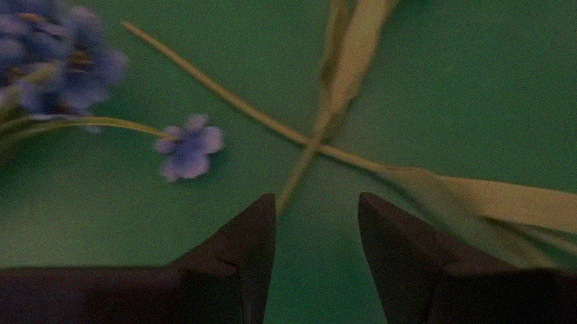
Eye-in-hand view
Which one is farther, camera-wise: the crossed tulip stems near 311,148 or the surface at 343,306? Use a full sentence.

Looking at the crossed tulip stems near 311,148 and the surface at 343,306, the one further back is the crossed tulip stems near 311,148.

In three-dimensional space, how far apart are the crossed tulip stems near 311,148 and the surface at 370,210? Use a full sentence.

Taking depth into account, the crossed tulip stems near 311,148 and the surface at 370,210 are 57 mm apart.

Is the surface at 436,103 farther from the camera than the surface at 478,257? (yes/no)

yes

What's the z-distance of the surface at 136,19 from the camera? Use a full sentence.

The camera sees the surface at 136,19 at a depth of 183 mm.

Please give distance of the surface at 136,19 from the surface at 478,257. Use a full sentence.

The 3D distance between the surface at 136,19 and the surface at 478,257 comes to 212 mm.

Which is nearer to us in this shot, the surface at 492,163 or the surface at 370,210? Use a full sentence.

Between the surface at 492,163 and the surface at 370,210, the one that comes first in depth is the surface at 370,210.

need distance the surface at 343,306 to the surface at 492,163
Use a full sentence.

The surface at 492,163 lies at a distance from the surface at 343,306 of about 97 mm.

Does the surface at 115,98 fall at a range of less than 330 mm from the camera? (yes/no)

yes

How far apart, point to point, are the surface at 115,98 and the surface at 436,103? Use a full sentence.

distance from the surface at 115,98 to the surface at 436,103 is roughly 176 mm

